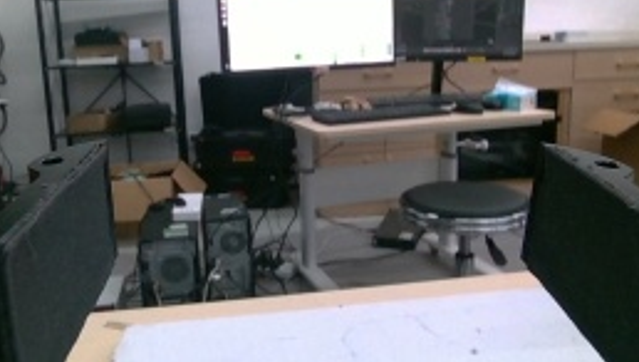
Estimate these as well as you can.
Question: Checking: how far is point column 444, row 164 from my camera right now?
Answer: Around 2.077 metres

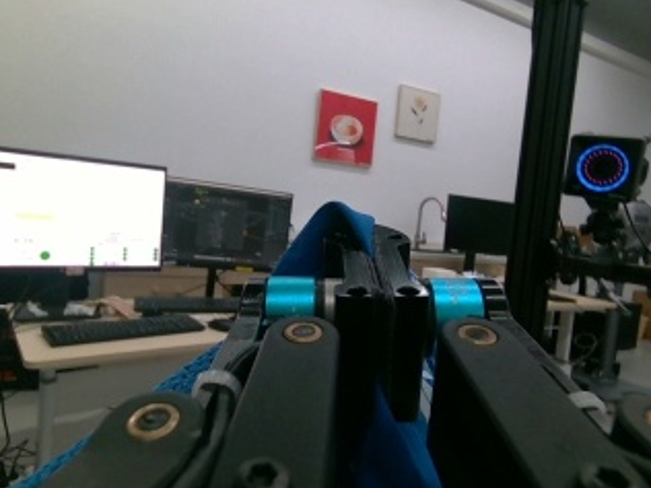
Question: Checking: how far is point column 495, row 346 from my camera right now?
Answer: Around 0.069 metres

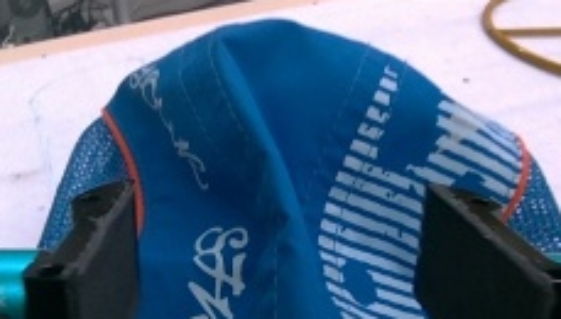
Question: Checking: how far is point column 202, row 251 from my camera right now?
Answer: Around 0.091 metres

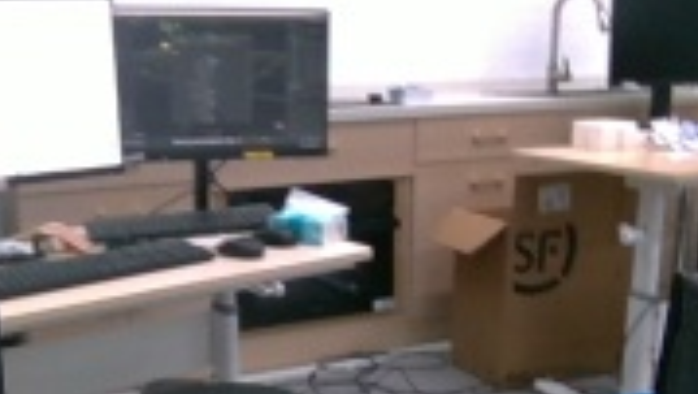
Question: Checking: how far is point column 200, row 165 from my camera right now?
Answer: Around 1.951 metres

